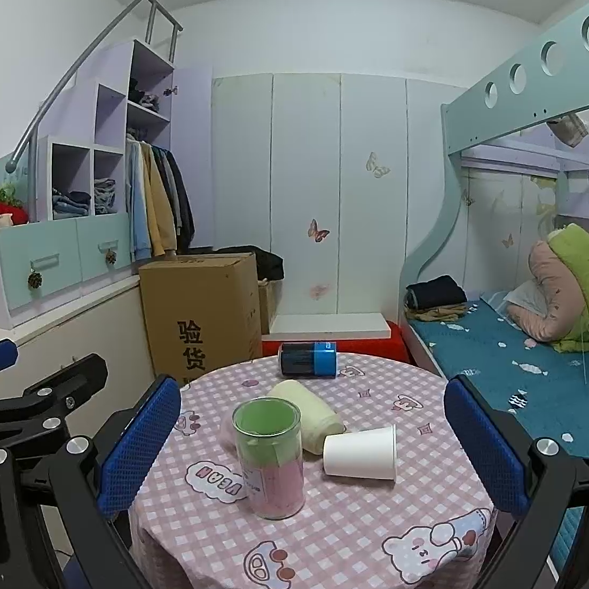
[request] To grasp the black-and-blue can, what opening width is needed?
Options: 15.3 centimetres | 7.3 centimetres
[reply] 7.3 centimetres
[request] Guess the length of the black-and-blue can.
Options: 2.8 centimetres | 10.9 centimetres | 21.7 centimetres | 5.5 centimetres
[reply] 10.9 centimetres
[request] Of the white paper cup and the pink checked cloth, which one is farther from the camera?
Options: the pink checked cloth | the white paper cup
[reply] the white paper cup
